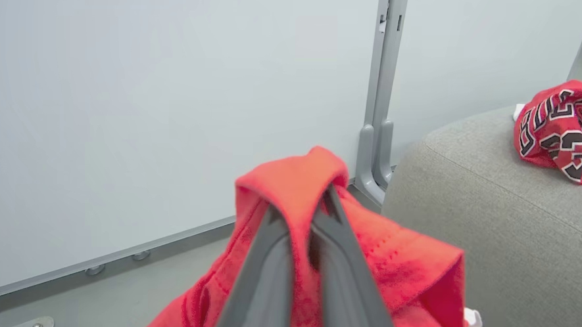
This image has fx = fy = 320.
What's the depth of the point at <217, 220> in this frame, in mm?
764 millimeters
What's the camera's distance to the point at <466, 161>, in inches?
20.2 inches
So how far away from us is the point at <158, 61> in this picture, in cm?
56.2 centimeters
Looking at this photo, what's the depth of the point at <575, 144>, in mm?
394 millimeters
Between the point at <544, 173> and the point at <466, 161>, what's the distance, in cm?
10.6 centimeters
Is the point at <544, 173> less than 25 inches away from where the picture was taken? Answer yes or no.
yes
